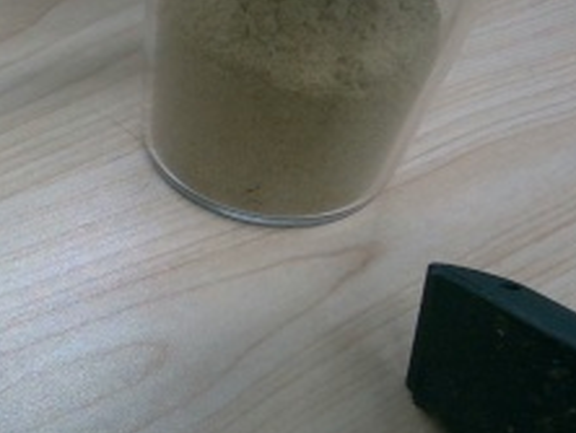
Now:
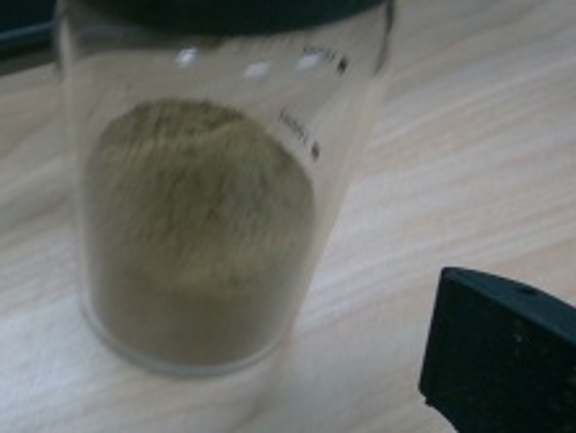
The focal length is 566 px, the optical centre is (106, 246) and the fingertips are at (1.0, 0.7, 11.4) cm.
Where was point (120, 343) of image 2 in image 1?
[202, 195]
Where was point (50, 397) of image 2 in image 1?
[128, 256]
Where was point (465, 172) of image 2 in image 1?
[548, 25]
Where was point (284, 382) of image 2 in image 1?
[393, 229]
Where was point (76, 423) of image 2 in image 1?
[163, 281]
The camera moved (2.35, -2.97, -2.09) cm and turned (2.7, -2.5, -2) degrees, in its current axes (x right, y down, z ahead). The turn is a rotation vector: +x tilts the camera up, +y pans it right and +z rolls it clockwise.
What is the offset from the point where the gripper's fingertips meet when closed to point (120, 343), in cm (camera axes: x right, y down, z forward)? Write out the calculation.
Same point in image 1: (202, 195)
Lens distortion: small
Corrected for the turn = (202, 195) rotated by (-2.7, 2.5, 2) degrees = (229, 225)
Shift in y = 225 − 343 = -118 px
Pixels from centre = 225 − 246 = -21 px
Depth = (focal length × move down − pixels from centre × move ahead) ÷ shift = (566 × (-2.97) − (-21) × (-2.09)) ÷ (-118) = (-1681.02 − 43.89) ÷ (-118) = -1724.91 ÷ (-118) = 14.6 cm
Right of the camera = (x − centre x) × depth ÷ focal length = (120 − 106) × 14.6 ÷ 566 = 0.4 cm
Down from the camera = (y − centre y) × depth ÷ focal length = (343 − 246) × 14.6 ÷ 566 = 2.5 cm
From the fingertips = (right, down, depth) − fingertips = (0.4, 2.5, 14.6) − (1.0, 0.7, 11.4) = (-0.6, 1.8, 3.2) cm
Between the fingers? no
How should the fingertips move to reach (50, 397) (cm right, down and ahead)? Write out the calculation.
Same point in image 1: (128, 256)
Lens distortion: small
Corrected for the turn = (128, 256) rotated by (-2.7, 2.5, 2) degrees = (152, 284)
Shift in y = 284 − 397 = -113 px
Pixels from centre = 284 − 246 = 38 px
Depth = (focal length × move down − pixels from centre × move ahead) ÷ shift = (566 × (-2.97) − 38 × (-2.09)) ÷ (-113) = (-1681.02 − (-79.42)) ÷ (-113) = -1601.6 ÷ (-113) = 14.2 cm
Right of the camera = (x − centre x) × depth ÷ focal length = (50 − 106) × 14.2 ÷ 566 = -1.4 cm
Down from the camera = (y − centre y) × depth ÷ focal length = (397 − 246) × 14.2 ÷ 566 = 3.8 cm
From the fingertips = (right, down, depth) − fingertips = (-1.4, 3.8, 14.2) − (1.0, 0.7, 11.4) = (-2.4, 3.1, 2.8) cm
Between the fingers? no
